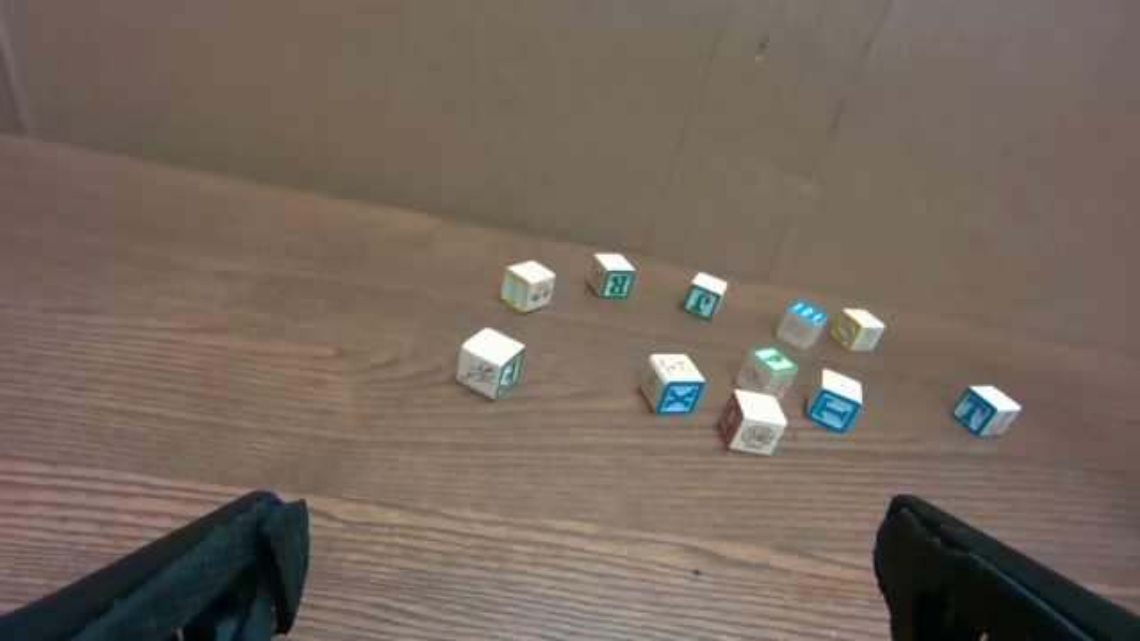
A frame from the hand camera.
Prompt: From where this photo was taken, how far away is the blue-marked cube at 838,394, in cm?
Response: Depth: 42.1 centimeters.

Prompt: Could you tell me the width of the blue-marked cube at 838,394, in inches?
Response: Around 1.4 inches across.

